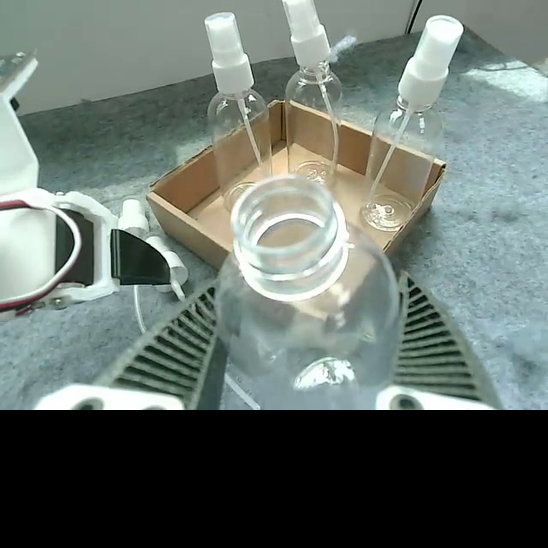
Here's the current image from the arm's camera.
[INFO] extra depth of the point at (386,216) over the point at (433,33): 92 mm
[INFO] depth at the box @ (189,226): 248 mm
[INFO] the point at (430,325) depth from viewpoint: 96 mm
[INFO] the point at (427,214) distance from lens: 304 mm
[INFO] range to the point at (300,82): 262 mm
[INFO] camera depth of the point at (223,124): 248 mm
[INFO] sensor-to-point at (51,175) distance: 352 mm
